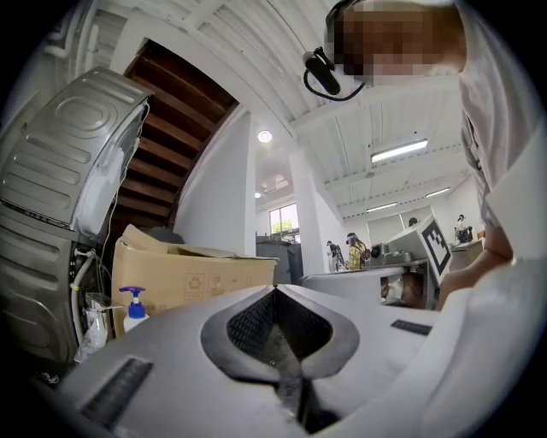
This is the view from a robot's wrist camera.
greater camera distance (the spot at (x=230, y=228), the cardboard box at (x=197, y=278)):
the spot at (x=230, y=228)
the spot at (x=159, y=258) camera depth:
0.2 metres
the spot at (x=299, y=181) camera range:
1.7 metres
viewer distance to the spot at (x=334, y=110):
1.3 metres
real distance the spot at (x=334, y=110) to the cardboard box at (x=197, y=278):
2.1 metres
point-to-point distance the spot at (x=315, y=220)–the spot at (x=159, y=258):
1.4 metres
